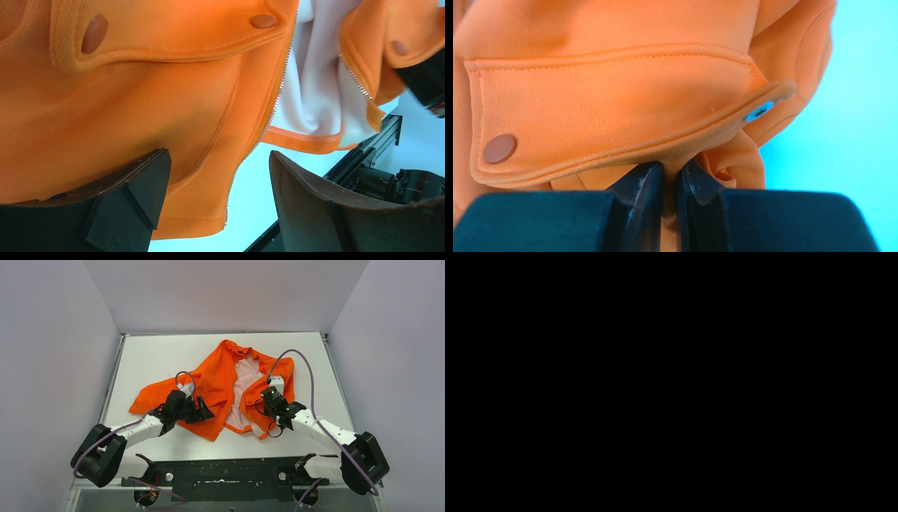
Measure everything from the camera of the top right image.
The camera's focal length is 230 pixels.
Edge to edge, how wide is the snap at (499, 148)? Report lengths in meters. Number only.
0.017
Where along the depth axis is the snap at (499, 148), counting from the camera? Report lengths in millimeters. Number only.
113
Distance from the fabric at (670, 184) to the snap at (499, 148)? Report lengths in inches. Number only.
3.5
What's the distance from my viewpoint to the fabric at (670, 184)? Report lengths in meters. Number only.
0.111
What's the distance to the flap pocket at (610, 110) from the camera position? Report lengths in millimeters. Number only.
112
